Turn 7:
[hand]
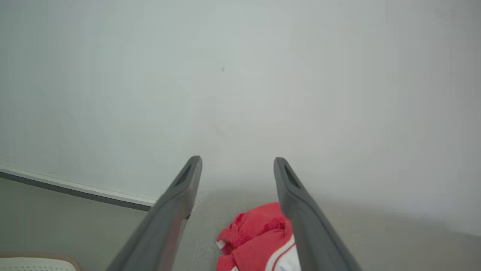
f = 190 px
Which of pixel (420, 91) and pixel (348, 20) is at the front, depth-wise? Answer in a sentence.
Of pixel (420, 91) and pixel (348, 20), the shallower in depth is pixel (348, 20).

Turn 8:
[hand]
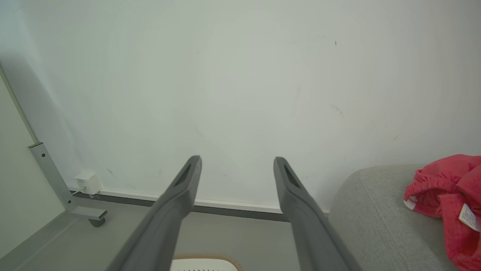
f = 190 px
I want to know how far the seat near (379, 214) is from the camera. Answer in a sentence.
Looking through the camera, the seat near (379, 214) is about 29.8cm away.

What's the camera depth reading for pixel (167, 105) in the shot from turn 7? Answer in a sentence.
The camera is separated from pixel (167, 105) in the shot from turn 7 by 48.7cm.

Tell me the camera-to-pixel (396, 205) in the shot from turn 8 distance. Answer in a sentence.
The depth of pixel (396, 205) in the shot from turn 8 is 29.2cm.

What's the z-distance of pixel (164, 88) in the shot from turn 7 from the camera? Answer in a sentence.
The estimated depth of pixel (164, 88) in the shot from turn 7 from the camera is 46.1cm.

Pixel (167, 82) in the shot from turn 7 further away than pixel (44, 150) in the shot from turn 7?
nope

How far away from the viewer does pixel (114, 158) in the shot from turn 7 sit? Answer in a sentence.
The camera is separated from pixel (114, 158) in the shot from turn 7 by 59.0cm.

